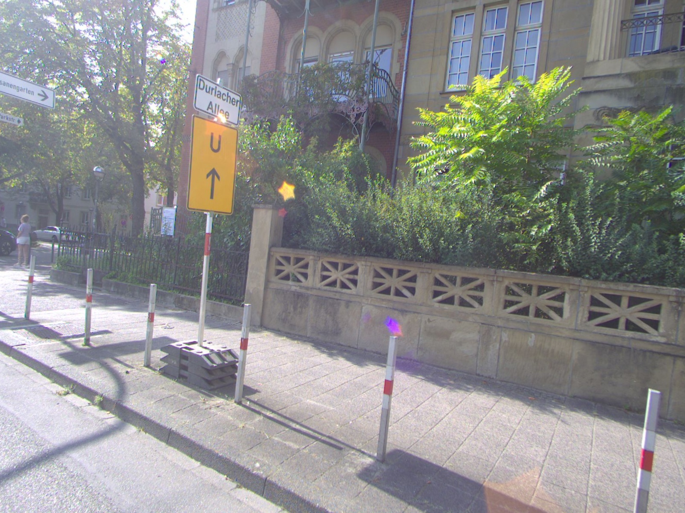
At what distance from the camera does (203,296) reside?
26.6 ft

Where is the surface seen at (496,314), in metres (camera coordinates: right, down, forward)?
(1.99, 0.72, 5.56)

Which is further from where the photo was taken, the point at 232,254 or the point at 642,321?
the point at 232,254

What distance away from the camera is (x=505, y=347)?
5.48 meters

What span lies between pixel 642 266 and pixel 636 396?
1463 millimetres

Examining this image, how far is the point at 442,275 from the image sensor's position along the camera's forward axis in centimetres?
591

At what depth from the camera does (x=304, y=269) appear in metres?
7.06

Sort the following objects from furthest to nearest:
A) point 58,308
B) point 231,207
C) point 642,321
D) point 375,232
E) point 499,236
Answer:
1. point 58,308
2. point 375,232
3. point 499,236
4. point 642,321
5. point 231,207

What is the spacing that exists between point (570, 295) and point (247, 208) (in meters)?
5.14

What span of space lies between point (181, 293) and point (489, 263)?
19.0 feet

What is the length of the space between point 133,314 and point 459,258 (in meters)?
5.57

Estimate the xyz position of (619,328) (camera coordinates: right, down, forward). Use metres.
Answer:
(3.51, 0.88, 5.52)

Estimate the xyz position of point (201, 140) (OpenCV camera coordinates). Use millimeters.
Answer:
(-1387, -1094, 4114)

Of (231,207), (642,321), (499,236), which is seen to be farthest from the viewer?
(499,236)

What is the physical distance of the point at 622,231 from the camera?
544 centimetres

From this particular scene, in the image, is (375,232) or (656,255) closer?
(656,255)

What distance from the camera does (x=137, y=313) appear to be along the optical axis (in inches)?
296

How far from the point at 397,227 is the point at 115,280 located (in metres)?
7.00

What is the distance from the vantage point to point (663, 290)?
15.7ft

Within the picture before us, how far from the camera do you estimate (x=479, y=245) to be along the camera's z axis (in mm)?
5963

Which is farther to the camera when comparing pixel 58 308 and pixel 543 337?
pixel 58 308

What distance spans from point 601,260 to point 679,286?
2.66ft

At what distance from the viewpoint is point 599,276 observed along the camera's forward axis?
5.13 metres
